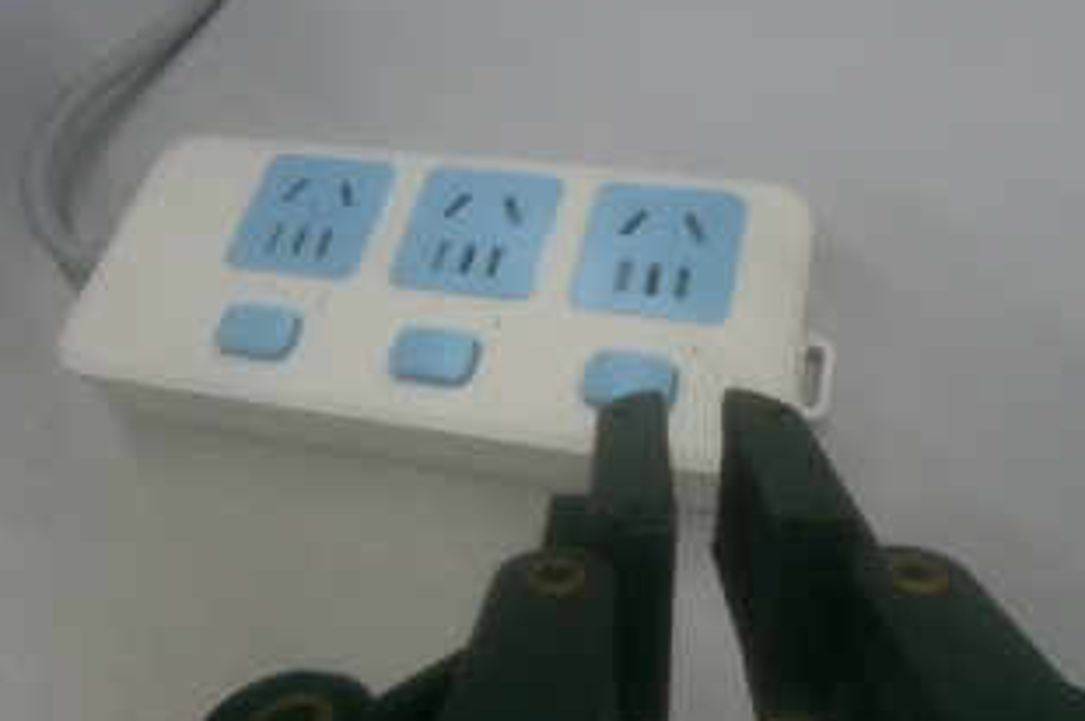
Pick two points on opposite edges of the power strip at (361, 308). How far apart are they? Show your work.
True span ≈ 17.5 cm
Edge pixels: (91, 281), (830, 355)
Apparent span = √((830 - 91)² + (355 - 281)²) = 743 px
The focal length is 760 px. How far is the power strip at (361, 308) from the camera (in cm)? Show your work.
Distance from the camera = focal length × true span / apparent span = 760 × 17.5 / 743 = 17.9 cm
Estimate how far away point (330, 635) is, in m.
0.168
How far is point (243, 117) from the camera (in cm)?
23.5
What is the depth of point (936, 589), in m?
0.070
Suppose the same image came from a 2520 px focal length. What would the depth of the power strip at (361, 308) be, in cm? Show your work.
Distance from the camera = focal length × true span / apparent span = 2520 × 17.5 / 743 = 59.4 cm
